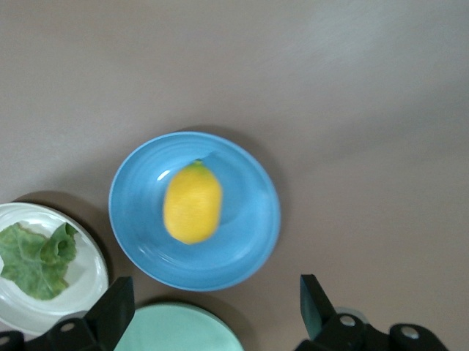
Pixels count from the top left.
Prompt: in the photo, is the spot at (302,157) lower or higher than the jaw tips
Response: Higher.

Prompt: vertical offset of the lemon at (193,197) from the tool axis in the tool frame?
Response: 2.2 centimetres up.

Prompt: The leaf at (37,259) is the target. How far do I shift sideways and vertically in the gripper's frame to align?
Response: 24.6 centimetres left, then 7.1 centimetres down.

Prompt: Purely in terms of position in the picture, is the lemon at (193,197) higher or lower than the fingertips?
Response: Higher.

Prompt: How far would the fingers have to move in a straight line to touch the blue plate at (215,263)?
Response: Roughly 20.8 centimetres.

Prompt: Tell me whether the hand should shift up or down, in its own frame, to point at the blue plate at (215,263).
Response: Down.

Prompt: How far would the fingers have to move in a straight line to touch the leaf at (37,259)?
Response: Roughly 32.2 centimetres.

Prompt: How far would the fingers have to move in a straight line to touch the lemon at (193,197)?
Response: Roughly 14.1 centimetres.

